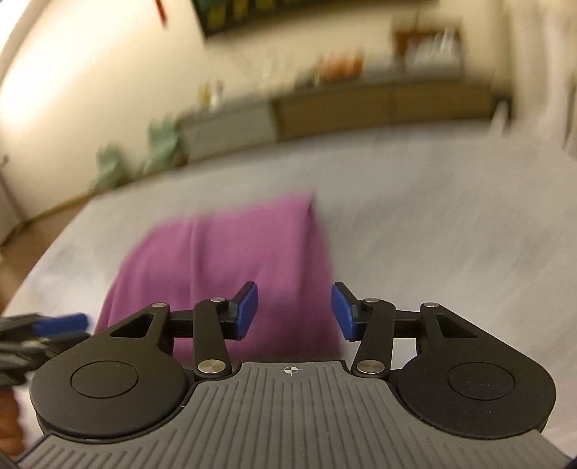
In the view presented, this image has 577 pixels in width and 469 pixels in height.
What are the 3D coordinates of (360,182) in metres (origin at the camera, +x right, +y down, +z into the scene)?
(0.093, -0.069, 0.364)

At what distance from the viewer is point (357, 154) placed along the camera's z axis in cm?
43.3

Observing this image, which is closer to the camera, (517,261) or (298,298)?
(298,298)

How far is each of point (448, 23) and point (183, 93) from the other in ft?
5.883

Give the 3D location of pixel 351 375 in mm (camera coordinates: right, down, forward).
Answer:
(14, 34, 57)

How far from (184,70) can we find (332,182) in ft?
5.629

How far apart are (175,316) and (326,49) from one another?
1676 mm

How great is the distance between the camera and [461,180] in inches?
12.21

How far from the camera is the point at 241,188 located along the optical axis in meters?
0.442

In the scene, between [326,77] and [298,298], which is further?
[326,77]

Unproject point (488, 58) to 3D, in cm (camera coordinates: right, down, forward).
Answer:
(120.9, -107.4, 109.1)

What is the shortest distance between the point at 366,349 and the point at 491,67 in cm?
193.3

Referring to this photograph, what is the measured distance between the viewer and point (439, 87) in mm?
1023

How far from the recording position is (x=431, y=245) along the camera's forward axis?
0.245m

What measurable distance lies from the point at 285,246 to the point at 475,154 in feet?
1.186

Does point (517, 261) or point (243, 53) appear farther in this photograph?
point (243, 53)

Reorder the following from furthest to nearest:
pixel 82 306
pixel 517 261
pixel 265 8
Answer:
1. pixel 265 8
2. pixel 82 306
3. pixel 517 261

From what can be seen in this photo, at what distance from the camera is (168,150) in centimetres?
169.1

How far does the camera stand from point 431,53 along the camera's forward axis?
3.149 ft

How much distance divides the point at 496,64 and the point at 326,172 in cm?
170.3

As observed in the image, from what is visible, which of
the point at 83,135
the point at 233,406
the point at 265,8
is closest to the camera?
the point at 233,406

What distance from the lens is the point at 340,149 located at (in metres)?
0.458

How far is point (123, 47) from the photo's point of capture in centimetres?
137.8
